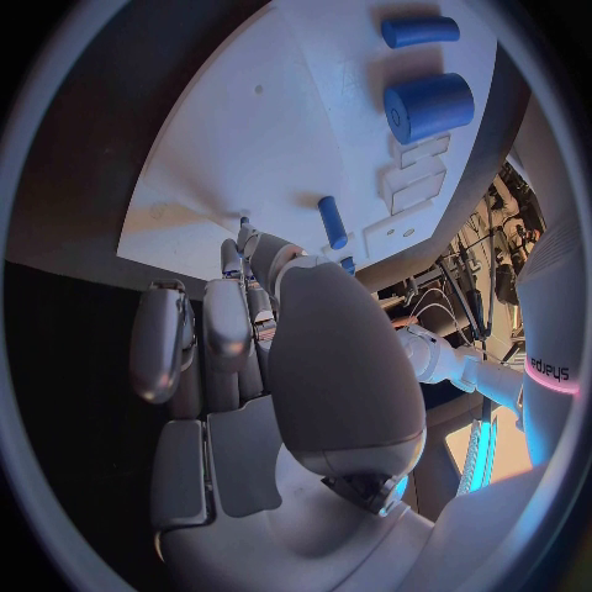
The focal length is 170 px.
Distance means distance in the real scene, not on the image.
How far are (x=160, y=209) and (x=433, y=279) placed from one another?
5.969ft

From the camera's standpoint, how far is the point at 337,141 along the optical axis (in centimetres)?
10.1

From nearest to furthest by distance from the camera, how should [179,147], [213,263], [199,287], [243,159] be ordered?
[179,147], [243,159], [213,263], [199,287]

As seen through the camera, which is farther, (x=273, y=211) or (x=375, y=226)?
(x=375, y=226)

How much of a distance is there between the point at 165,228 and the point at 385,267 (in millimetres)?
480

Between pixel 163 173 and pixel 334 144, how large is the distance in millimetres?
126

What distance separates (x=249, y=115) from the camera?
0.243ft

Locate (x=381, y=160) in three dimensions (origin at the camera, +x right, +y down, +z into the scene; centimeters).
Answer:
(8.2, -9.8, 11.9)

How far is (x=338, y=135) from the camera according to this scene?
96mm

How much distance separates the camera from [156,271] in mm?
177

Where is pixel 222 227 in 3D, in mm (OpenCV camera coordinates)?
(-68, -54, 150)

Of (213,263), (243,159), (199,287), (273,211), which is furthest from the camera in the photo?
(199,287)

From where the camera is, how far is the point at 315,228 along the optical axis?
19.3 cm

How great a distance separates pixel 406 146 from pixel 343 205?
8.2 centimetres

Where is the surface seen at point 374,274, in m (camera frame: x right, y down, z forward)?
(0.243, -0.050, 0.451)

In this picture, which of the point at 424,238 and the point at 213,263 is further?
the point at 424,238

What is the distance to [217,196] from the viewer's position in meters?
0.12

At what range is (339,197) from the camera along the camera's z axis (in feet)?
0.51

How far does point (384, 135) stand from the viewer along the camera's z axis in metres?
0.10

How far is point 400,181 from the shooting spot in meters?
0.12

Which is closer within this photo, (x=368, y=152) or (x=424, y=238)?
(x=368, y=152)

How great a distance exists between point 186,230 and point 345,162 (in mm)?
155

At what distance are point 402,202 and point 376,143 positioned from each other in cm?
6.9
